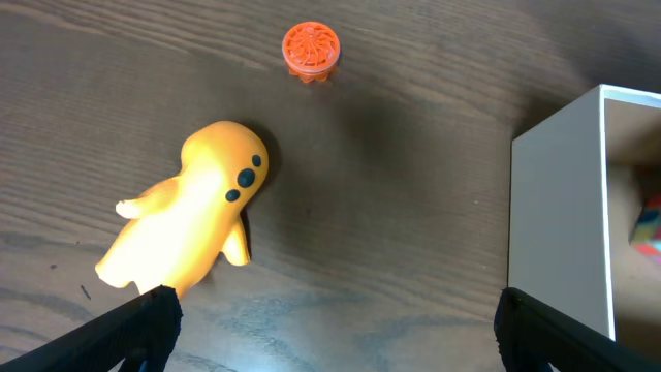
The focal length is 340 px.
<question>With fingertips that can travel 0.09 meters in a straight line, would the gripper fail to reach the yellow figure toy? True or false?</question>
<answer>True</answer>
<question>Could you check if the yellow figure toy is to the left or right of the small round orange ridged cap at (311,41) in this image?</question>
<answer>Left</answer>
<question>Direction in the image for moving the yellow figure toy to the small round orange ridged cap at (311,41)? Answer up or down.</question>
<answer>Up</answer>
<question>Will the fingertips go beyond the small round orange ridged cap at (311,41) if the gripper is pushed forward 0.2 meters? True or false?</question>
<answer>False</answer>
